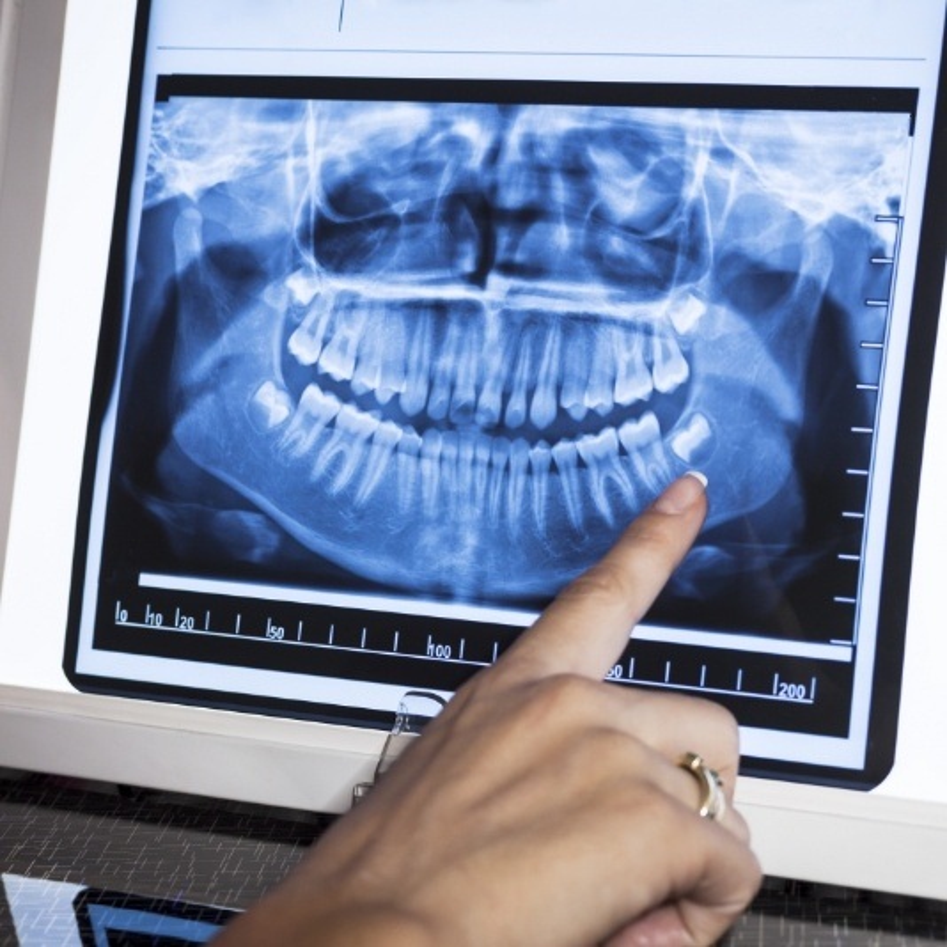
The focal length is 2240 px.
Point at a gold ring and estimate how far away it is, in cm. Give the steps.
Pixel: (706, 786)
Edge pixels: (690, 754), (720, 818)
Size in the image = √((720 − 690)² + (818 − 754)²) = 71 px
Physical size ≈ 1.7 cm
Depth = focal length × physical size ÷ size in the image = 2240 × 1.7 ÷ 71 = 53.6 cm
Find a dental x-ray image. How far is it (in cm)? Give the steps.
Pixel: (508, 343)
Edge pixels: (125, 357), (884, 336)
Size in the image = √((884 − 125)² + (357 − 336)²) = 759 px
Physical size ≈ 25.0 cm
Depth = focal length × physical size ÷ size in the image = 2240 × 25.0 ÷ 759 = 73.8 cm
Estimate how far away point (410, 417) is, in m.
0.744
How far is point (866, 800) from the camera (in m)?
0.696
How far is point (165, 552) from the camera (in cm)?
76.3
